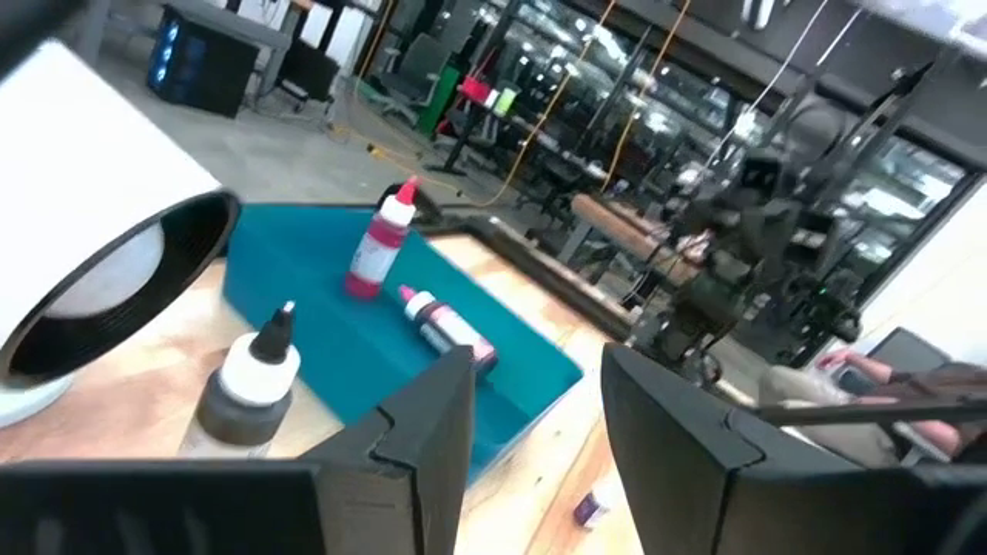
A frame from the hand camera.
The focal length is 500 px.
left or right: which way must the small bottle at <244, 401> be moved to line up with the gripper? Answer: right
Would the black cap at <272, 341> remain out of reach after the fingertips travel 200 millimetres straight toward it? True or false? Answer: false
